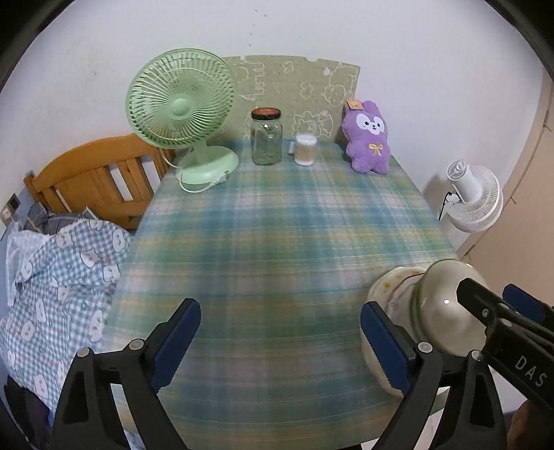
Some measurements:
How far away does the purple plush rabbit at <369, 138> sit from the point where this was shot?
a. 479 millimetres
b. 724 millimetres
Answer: a
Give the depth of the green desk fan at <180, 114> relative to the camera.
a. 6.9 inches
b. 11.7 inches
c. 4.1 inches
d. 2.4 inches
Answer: b
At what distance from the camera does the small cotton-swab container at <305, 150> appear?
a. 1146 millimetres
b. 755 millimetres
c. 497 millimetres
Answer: c
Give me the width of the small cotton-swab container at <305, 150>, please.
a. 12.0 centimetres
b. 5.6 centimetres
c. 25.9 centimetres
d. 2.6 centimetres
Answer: b
